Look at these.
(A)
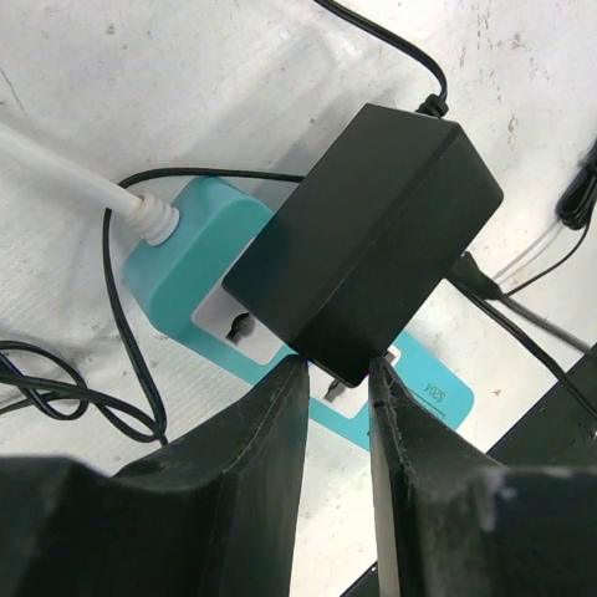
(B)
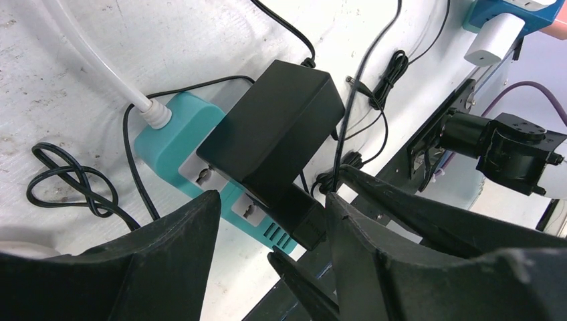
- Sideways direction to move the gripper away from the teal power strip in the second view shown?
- right
